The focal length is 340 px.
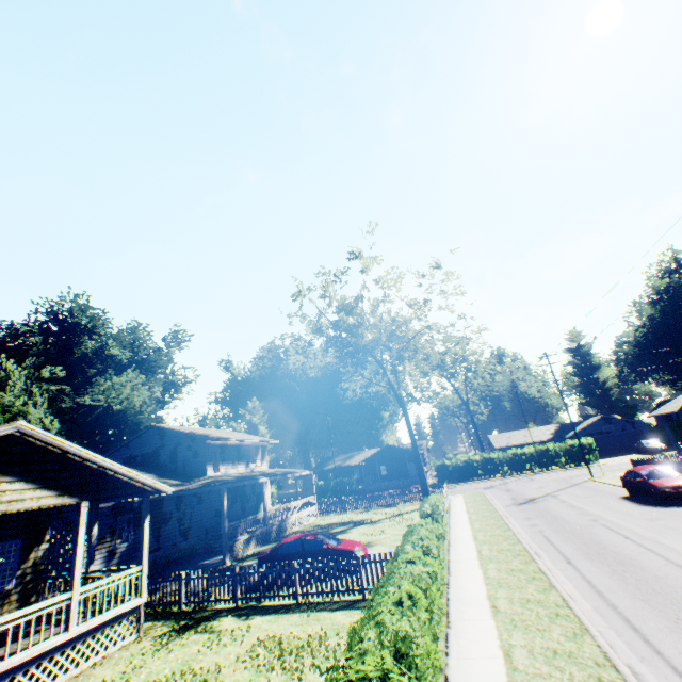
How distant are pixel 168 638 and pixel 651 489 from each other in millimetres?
23591

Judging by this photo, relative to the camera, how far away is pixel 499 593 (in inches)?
401

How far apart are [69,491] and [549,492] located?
99.7 ft

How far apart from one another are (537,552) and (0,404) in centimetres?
3885

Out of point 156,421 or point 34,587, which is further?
point 156,421

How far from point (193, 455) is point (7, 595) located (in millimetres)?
15893

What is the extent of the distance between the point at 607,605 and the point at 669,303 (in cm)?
7906

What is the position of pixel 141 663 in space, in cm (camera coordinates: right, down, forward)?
(-551, 889, 941)

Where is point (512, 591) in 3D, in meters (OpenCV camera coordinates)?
(5.08, 7.46, 10.13)

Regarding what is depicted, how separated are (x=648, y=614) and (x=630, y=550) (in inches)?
206

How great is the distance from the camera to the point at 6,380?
1425 inches

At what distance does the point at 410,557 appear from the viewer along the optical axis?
30.1ft

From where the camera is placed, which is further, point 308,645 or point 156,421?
point 156,421

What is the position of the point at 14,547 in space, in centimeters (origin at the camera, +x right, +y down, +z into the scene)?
(-1360, 859, 1420)

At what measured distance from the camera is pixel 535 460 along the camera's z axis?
44688 mm

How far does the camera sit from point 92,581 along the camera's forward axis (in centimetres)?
1198

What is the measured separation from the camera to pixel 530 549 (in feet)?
45.0

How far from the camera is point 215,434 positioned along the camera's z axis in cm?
3081

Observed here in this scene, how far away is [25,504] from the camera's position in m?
9.39

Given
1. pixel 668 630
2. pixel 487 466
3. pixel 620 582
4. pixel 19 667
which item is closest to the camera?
pixel 668 630

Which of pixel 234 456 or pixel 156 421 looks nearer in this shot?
pixel 234 456

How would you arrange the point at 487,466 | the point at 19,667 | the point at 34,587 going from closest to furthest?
the point at 19,667 → the point at 34,587 → the point at 487,466

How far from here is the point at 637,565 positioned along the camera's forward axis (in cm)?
1084
